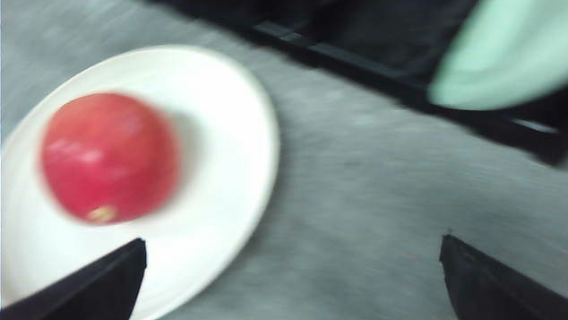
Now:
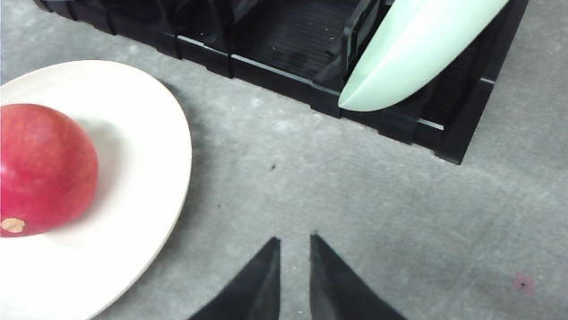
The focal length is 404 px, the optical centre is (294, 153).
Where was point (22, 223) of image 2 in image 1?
[114, 212]
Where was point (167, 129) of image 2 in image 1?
[245, 119]
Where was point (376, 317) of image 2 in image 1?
on the gripper
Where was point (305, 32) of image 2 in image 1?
[387, 22]
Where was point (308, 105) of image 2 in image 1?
[394, 99]
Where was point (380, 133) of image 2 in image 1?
[470, 132]
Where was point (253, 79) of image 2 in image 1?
[333, 70]
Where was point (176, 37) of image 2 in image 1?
[256, 25]
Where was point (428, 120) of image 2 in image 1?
[532, 122]
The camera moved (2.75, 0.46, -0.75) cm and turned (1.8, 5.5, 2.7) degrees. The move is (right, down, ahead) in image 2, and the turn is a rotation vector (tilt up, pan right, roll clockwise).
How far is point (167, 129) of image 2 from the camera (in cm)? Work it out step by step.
Same point in image 1: (245, 119)
Lens distortion: small
With the camera's turn undone = (245, 119) rotated by (-1.8, -5.5, -2.7) degrees = (204, 135)
Parallax in x = 204 - 167 = 37 px
Pixels from centre = 204 - 294 = -90 px
Depth = (focal length * move right - pixels from centre * move ahead) / parallax = (404 * 2.75 - (-90) * (-0.75)) / 37 = (1111 - 67.5) / 37 = 1043.5 / 37 = 28.2 cm
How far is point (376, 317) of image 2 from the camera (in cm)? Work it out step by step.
Same point in image 1: it moves with the camera, so can't triangulate
Depth by eye ≈ 7.9 cm
